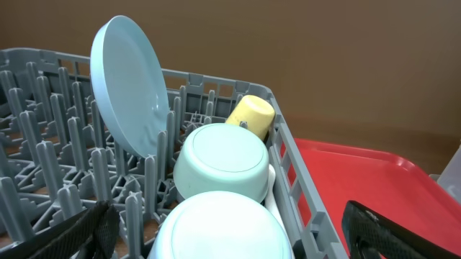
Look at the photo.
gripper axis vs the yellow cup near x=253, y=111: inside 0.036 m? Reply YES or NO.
NO

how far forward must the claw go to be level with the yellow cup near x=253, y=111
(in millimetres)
253 mm

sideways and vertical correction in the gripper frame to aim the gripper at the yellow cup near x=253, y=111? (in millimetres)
33 mm to the right; 57 mm down

